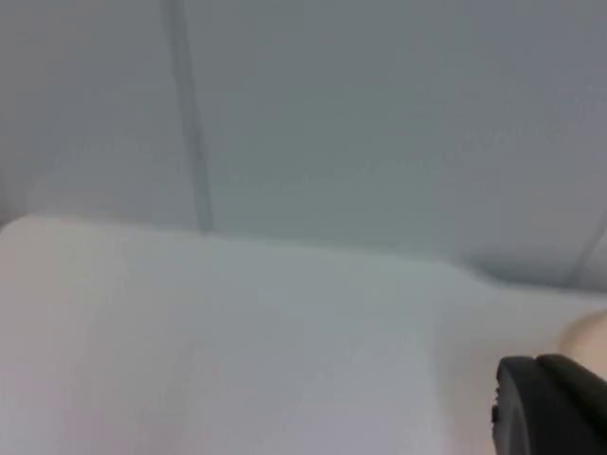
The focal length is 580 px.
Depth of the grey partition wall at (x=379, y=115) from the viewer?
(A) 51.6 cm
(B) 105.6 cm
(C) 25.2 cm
A
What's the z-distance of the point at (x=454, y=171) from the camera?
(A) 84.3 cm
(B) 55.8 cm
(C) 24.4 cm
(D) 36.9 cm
B
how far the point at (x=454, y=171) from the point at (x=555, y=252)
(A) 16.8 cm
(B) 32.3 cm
A
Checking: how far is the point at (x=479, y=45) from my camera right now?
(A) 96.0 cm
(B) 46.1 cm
B
